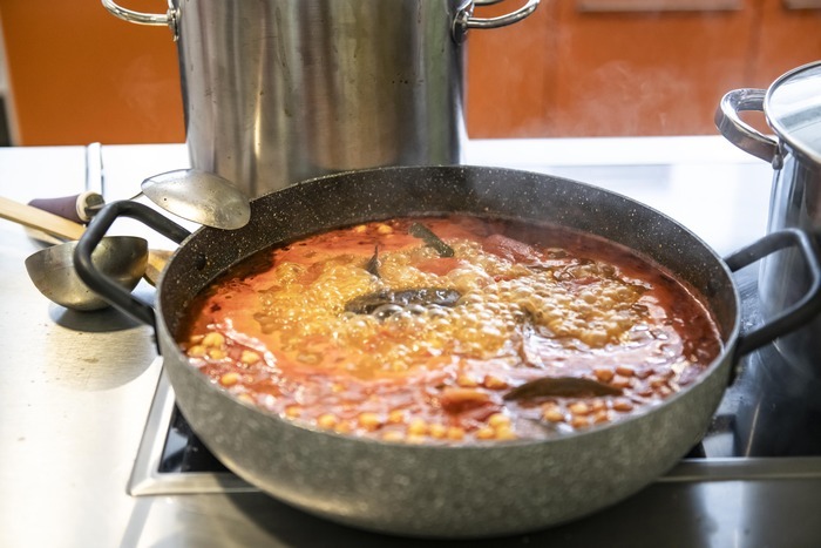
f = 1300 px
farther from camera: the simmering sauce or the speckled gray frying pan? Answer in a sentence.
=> The simmering sauce is further away.
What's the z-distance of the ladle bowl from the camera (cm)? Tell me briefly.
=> Approximately 92.0 cm.
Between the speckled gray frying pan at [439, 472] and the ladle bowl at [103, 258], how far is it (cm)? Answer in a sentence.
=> I get 38.2 cm.
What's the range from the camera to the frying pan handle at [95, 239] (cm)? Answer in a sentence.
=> The frying pan handle at [95, 239] sits about 76.1 cm away.
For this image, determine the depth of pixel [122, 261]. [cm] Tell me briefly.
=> About 92.9 cm.
